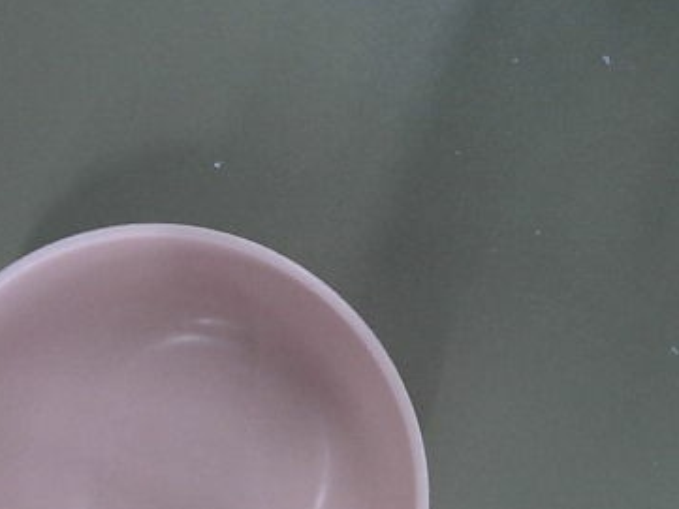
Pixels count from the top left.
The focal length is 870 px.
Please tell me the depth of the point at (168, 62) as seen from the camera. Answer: 0.274 m
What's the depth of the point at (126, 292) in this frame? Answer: 0.251 m
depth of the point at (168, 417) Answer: 0.269 m
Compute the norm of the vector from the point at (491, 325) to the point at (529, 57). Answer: 0.084 m
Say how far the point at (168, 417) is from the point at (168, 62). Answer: 0.111 m
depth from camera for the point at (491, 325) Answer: 0.268 m
